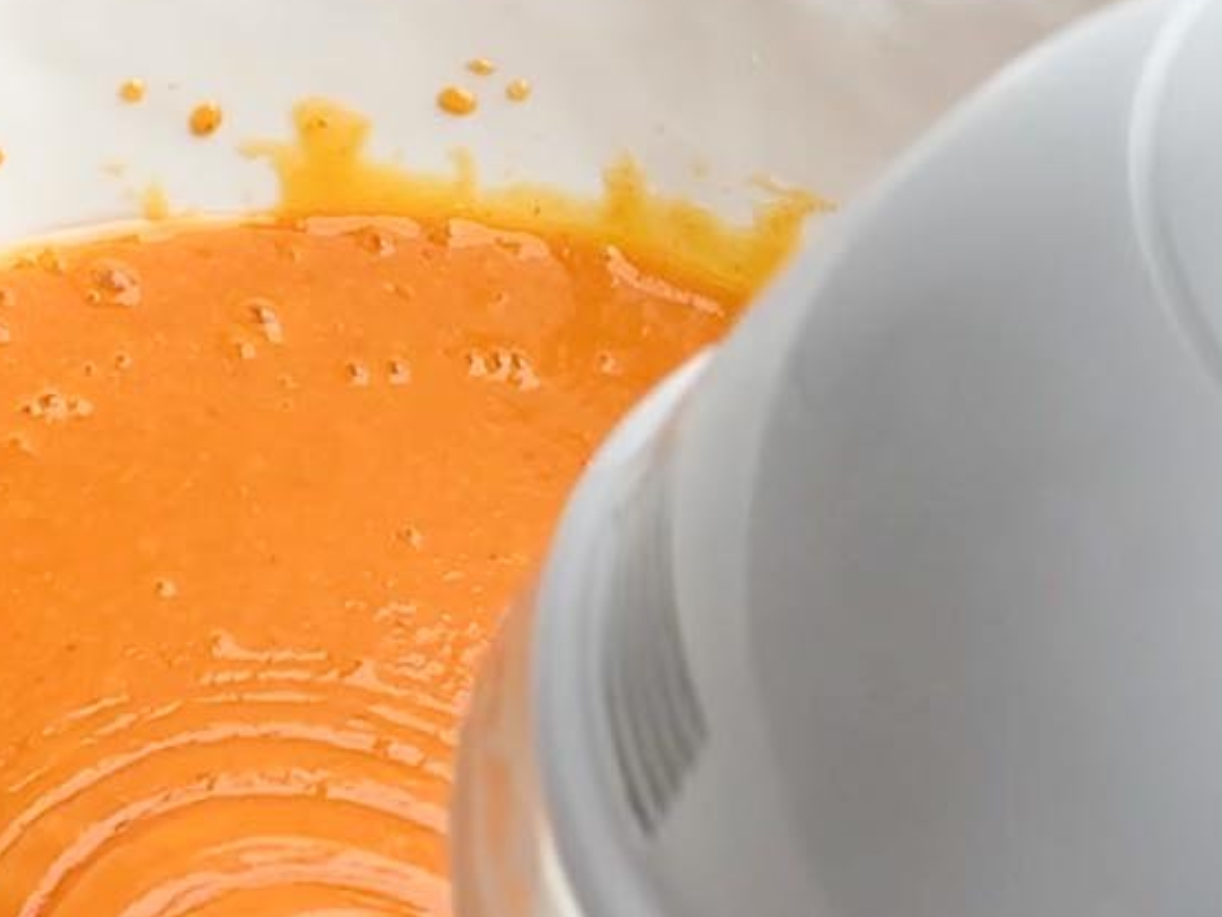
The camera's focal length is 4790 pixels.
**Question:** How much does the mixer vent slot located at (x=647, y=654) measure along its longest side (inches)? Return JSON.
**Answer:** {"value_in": 1.3}

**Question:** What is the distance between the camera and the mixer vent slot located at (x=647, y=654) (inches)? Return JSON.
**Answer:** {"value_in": 17.2}

